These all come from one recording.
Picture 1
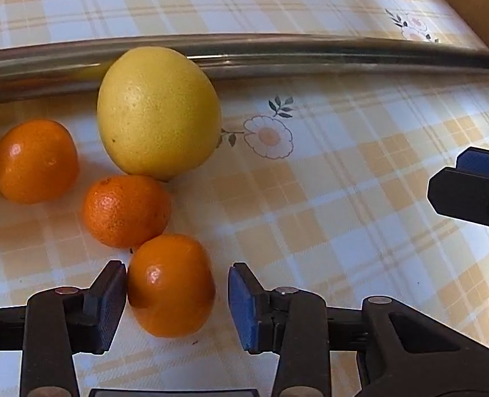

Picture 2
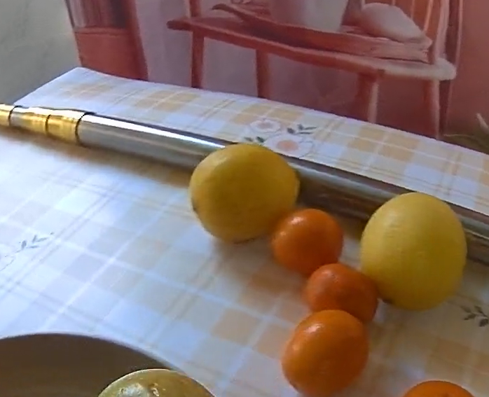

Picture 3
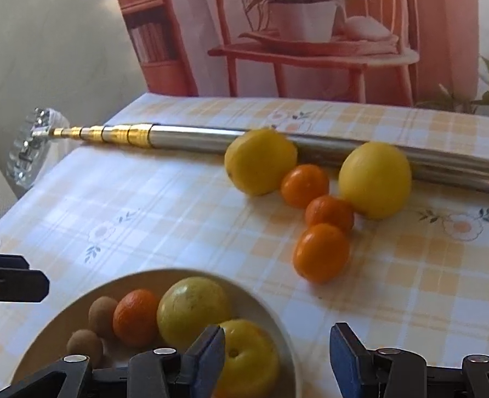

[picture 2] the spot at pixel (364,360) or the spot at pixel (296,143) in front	spot at pixel (364,360)
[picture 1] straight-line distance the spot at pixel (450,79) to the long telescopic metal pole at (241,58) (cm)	23
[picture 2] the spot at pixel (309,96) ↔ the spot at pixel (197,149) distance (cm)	47
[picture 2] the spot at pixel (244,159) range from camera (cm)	29
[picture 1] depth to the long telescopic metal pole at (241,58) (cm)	24
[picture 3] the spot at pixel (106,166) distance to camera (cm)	49
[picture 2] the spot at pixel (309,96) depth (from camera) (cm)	80
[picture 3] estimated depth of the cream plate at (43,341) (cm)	25
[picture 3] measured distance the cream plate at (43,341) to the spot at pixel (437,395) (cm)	26
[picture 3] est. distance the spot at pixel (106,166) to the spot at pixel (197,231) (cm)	21
